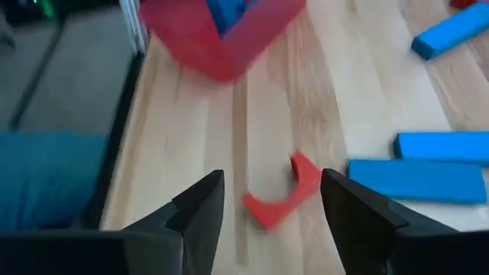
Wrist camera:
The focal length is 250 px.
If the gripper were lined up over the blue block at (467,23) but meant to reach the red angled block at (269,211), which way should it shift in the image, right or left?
Left
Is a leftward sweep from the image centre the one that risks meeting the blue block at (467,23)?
No
